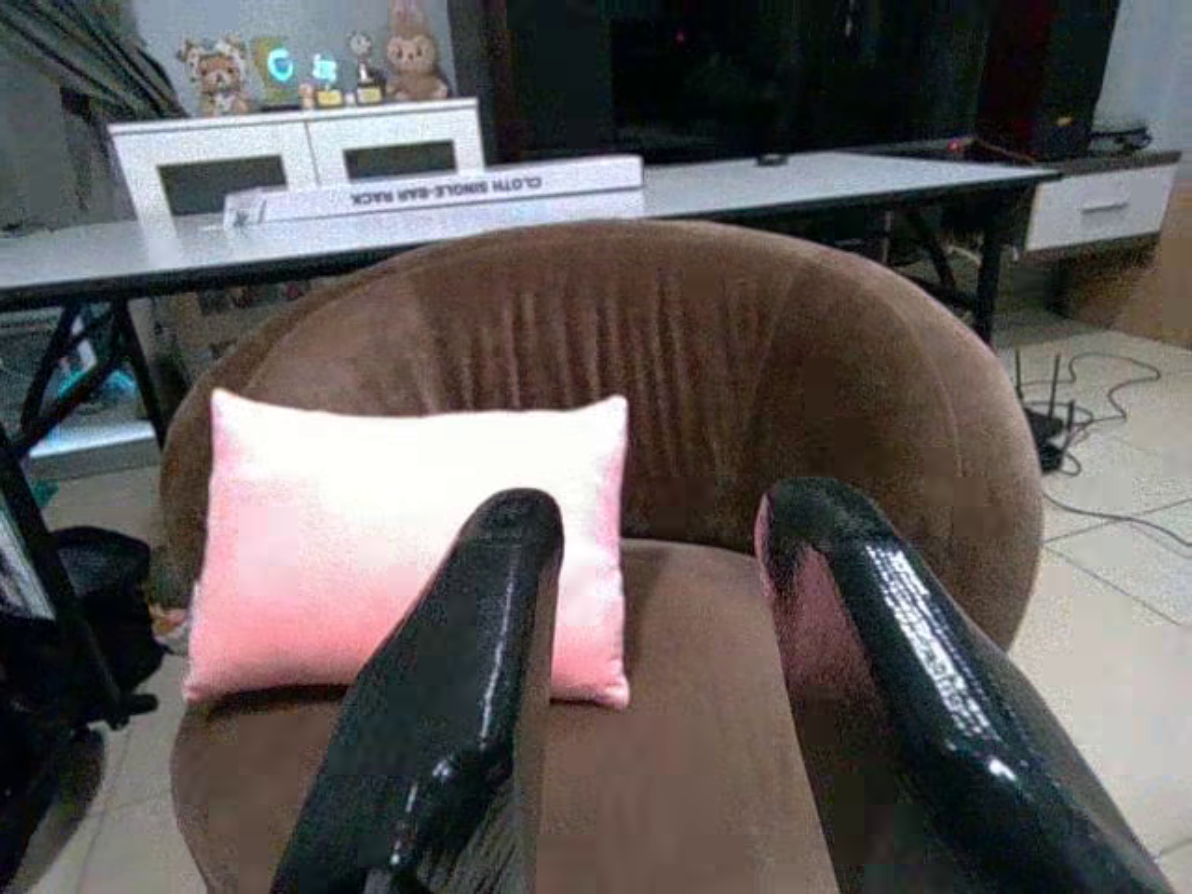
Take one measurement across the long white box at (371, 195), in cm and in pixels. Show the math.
Real size: about 71.3 cm
Edges: (225, 210), (642, 170)
Apparent size = sqrt((642 - 225)^2 + (210 - 170)^2) = 419 px
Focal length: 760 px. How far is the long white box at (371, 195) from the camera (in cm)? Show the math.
Depth = focal length * real size / apparent size = 760 * 71.3 / 419 = 129.3 cm
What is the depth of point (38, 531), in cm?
106.8
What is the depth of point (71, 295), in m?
0.93
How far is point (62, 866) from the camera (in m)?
0.98
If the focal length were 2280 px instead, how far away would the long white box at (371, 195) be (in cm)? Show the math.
Depth = focal length * real size / apparent size = 2280 * 71.3 / 419 = 388.0 cm
